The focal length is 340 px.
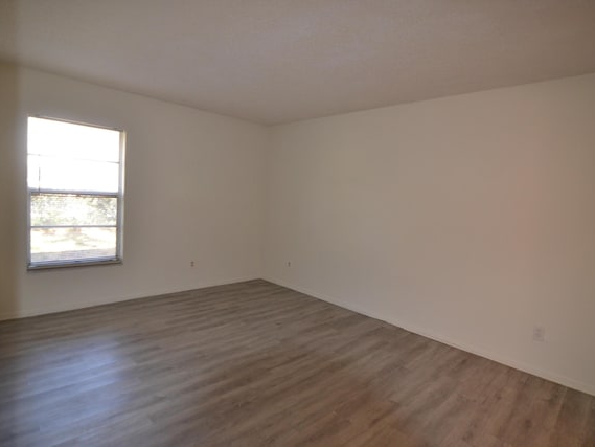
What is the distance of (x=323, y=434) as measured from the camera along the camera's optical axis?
2068 millimetres

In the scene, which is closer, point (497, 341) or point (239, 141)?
point (497, 341)

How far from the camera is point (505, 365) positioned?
10.1ft

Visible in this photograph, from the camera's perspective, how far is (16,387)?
2347 mm

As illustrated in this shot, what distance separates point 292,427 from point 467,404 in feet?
4.37

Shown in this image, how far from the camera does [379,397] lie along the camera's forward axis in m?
2.49

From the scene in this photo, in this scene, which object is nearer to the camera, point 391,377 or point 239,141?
point 391,377

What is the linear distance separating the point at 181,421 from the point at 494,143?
3.43 metres

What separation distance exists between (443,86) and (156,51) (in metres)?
2.58

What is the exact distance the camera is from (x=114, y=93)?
3.96 meters

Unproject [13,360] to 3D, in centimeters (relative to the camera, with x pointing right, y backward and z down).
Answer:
(-227, -269, 109)

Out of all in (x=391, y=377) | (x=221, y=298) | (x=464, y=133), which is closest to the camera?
(x=391, y=377)

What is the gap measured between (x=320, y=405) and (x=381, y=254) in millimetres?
2141

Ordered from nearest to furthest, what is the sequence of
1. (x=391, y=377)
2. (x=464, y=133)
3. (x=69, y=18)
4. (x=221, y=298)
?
(x=69, y=18) → (x=391, y=377) → (x=464, y=133) → (x=221, y=298)

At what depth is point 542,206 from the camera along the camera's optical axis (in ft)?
9.56

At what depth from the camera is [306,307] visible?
444cm

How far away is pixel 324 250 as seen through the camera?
4791mm

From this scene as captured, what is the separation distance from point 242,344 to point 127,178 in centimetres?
252

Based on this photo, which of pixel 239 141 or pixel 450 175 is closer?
pixel 450 175

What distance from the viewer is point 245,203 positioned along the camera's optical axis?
546cm

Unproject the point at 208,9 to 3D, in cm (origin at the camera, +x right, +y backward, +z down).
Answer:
(-55, -208, -132)

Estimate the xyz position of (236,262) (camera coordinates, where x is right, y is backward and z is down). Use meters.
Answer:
(-0.98, -5.44, 0.63)

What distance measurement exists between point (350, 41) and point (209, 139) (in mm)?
3024
